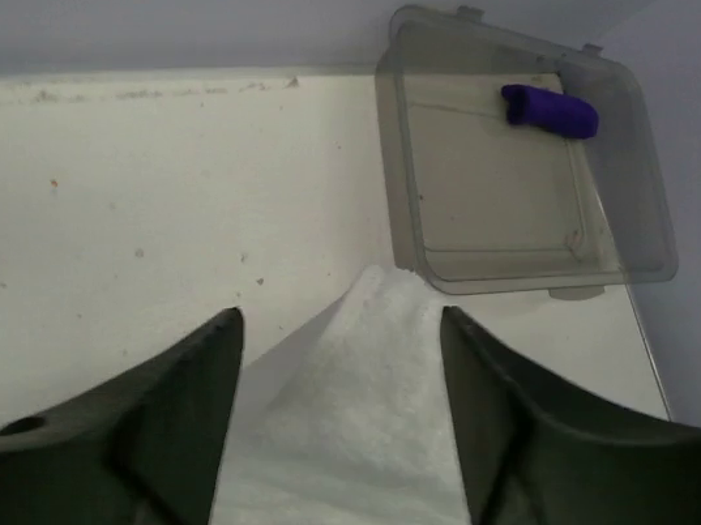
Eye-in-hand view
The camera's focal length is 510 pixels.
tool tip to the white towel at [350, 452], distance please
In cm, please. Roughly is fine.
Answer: 38
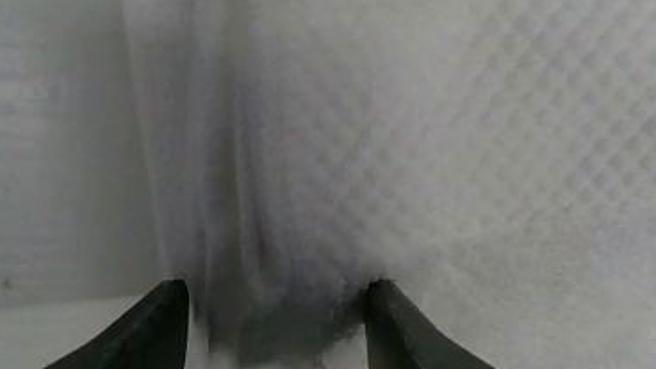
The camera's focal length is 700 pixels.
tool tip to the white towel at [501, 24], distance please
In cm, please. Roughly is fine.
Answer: 7
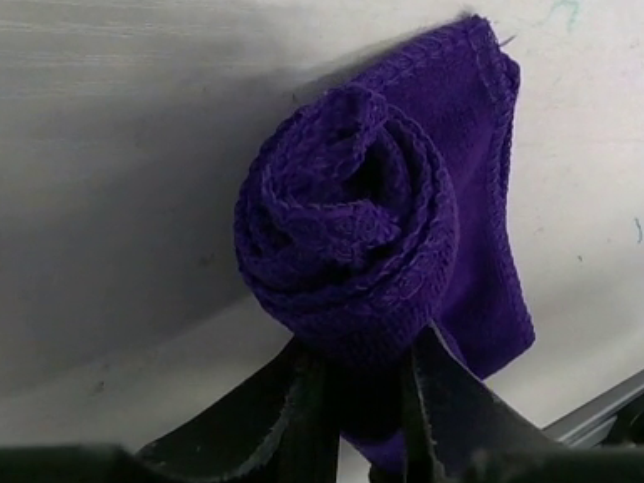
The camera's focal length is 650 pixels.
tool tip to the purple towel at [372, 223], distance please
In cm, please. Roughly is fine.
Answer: 5
